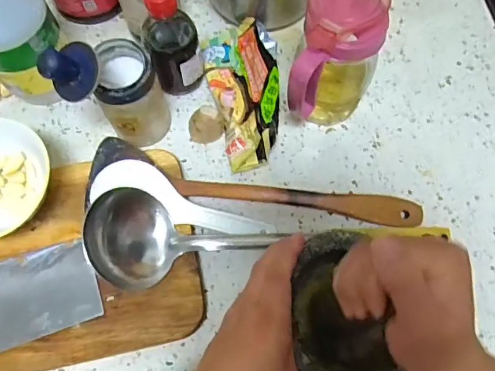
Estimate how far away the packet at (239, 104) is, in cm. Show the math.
Opposite edges: (235, 27), (258, 166)
Real size ≈ 16.1 cm
Size in pixels = √((258 − 235)² + (166 − 27)²) = 141 px
Focal length ≈ 440 px
Distance from the camera = focal length × real size ÷ size in pixels = 440 × 16.1 ÷ 141 = 50.2 cm
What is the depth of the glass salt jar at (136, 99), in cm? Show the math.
Opposite edges: (106, 39), (149, 145)
Real size ≈ 12.0 cm
Size in pixels = √((149 − 106)² + (145 − 39)²) = 114 px
Distance from the camera = focal length × real size ÷ size in pixels = 440 × 12.0 ÷ 114 = 46.3 cm
